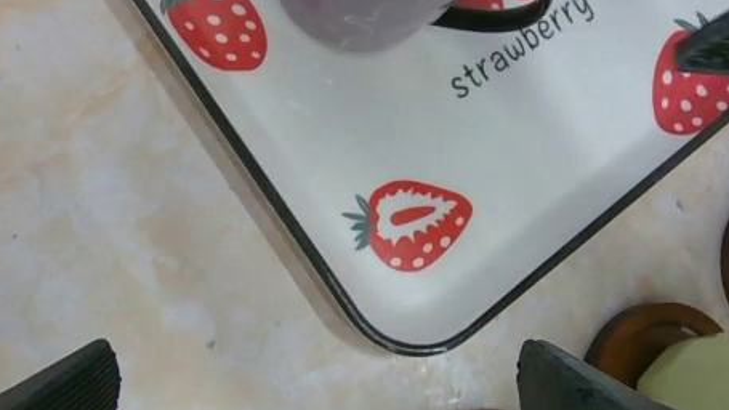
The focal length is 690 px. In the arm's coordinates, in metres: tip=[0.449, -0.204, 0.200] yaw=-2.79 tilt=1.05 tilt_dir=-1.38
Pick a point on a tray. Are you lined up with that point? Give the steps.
Tray: at (449, 152)
Spot straight below the gripper: (213, 371)
Offset right in the image ≈ 0.118 m
Offset up in the image ≈ 0.113 m
Image right, in the arm's axes = (cos(yaw), sin(yaw)) = (cos(-2.79), sin(-2.79)) = (-0.939, -0.344)
Image up, in the arm's axes = (-sin(yaw), cos(yaw)) = (0.344, -0.939)
Move = offset right × image right + offset up × image up = 0.118 × (-0.939, -0.344) + 0.113 × (0.344, -0.939) = (-0.072, -0.147) m
New position = tip + move = (0.449, -0.204) + (-0.072, -0.147) = (0.377, -0.351) m
Distance to move = √((-0.072)² + (-0.147)²) = 0.164 m
Lined up (within 0.02 m)? 0.164 ≥ 0.02, so no
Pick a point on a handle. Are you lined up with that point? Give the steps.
Handle: at (483, 20)
Spot straight below the gripper: (213, 371)
Offset right in the image ≈ 0.136 m
Offset up in the image ≈ 0.185 m
Image right, in the arm's axes = (cos(yaw), sin(yaw)) = (cos(-2.79), sin(-2.79)) = (-0.939, -0.344)
Image up, in the arm's axes = (-sin(yaw), cos(yaw)) = (0.344, -0.939)
Move = offset right × image right + offset up × image up = 0.136 × (-0.939, -0.344) + 0.185 × (0.344, -0.939) = (-0.064, -0.220) m
New position = tip + move = (0.449, -0.204) + (-0.064, -0.220) = (0.385, -0.424) m
Distance to move = √((-0.064)² + (-0.220)²) = 0.229 m
Lined up (within 0.02 m)? 0.229 ≥ 0.02, so no
